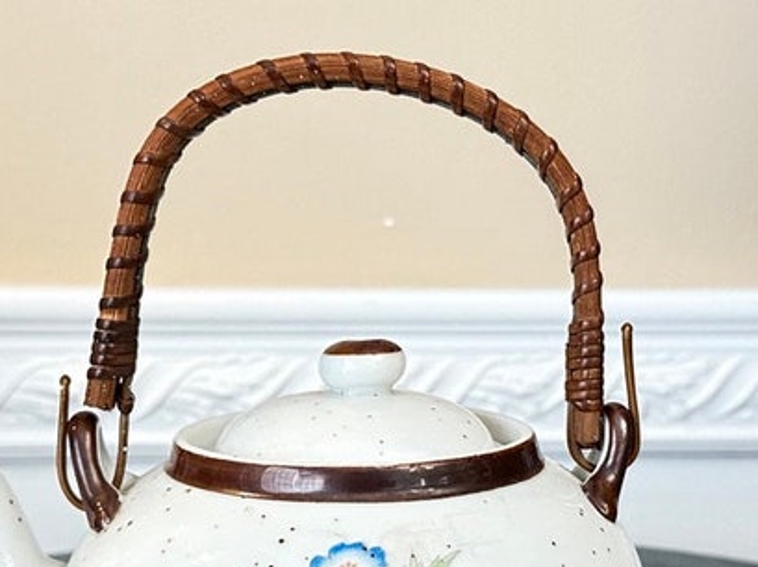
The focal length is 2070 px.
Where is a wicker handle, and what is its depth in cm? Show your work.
Position in the image: (390, 82)
Edges: (123, 197), (593, 230)
Apparent size = √((593 − 123)² + (230 − 197)²) = 471 px
Real size ≈ 11.7 cm
Depth = focal length × real size ÷ apparent size = 2070 × 11.7 ÷ 471 = 51.4 cm
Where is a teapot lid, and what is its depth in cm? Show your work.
Position in the image: (356, 440)
Edges: (175, 443), (530, 436)
Apparent size = √((530 − 175)² + (443 − 436)²) = 355 px
Real size ≈ 8.7 cm
Depth = focal length × real size ÷ apparent size = 2070 × 8.7 ÷ 355 = 50.7 cm
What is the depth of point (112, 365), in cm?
52.3
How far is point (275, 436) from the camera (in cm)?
50.6
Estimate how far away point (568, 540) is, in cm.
50.2
